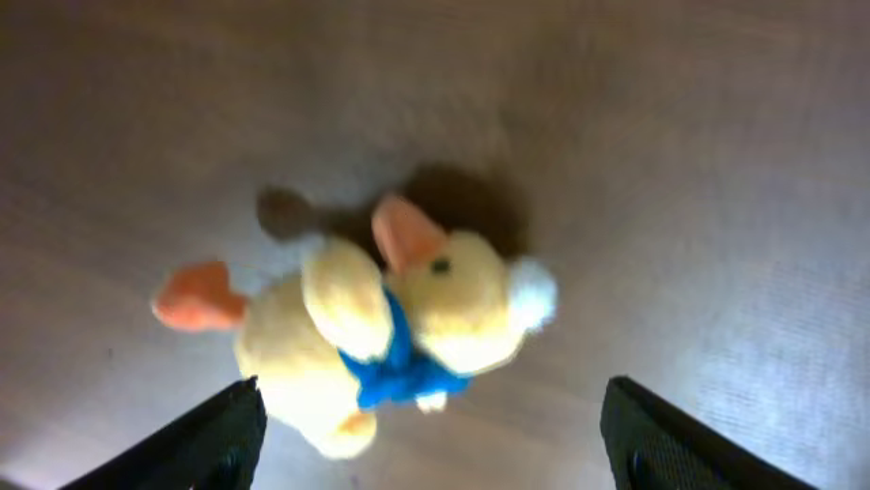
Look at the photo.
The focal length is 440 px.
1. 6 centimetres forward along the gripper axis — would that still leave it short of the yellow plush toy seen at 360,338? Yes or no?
no
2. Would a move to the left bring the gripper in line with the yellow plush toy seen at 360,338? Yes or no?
yes
